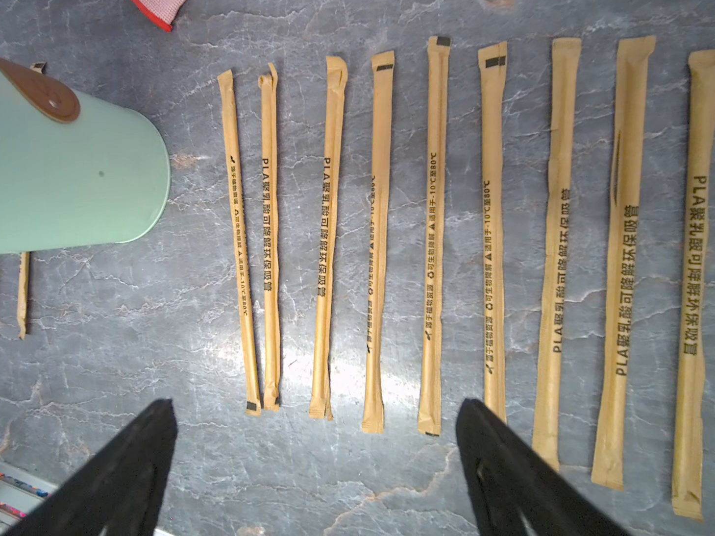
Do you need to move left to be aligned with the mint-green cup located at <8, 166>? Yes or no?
Yes.
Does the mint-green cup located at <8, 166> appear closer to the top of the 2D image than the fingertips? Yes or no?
Yes.
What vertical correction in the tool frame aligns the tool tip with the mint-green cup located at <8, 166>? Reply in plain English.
The up/down move of the end effector in its own frame that lines it up with the mint-green cup located at <8, 166> is 1.7 inches up.
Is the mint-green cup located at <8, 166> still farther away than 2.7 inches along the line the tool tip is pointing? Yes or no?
Yes.
